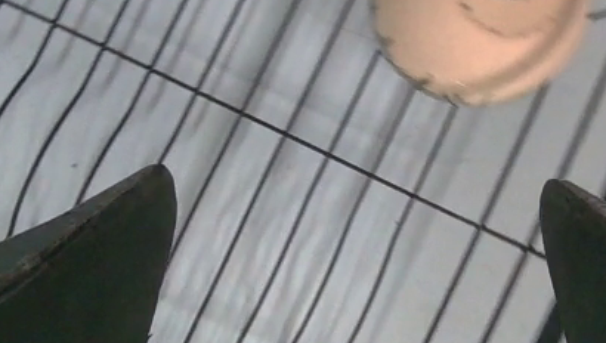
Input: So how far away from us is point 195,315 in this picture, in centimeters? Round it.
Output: Point 195,315 sits about 37 cm away.
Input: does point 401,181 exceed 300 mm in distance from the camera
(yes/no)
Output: yes
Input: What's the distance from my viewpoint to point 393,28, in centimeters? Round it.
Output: That's 28 cm.
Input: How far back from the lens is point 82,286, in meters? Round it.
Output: I'd say 0.11 m.
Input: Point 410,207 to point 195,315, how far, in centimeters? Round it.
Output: About 14 cm, straight-line.
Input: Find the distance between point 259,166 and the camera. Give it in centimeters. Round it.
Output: The camera is 37 cm from point 259,166.
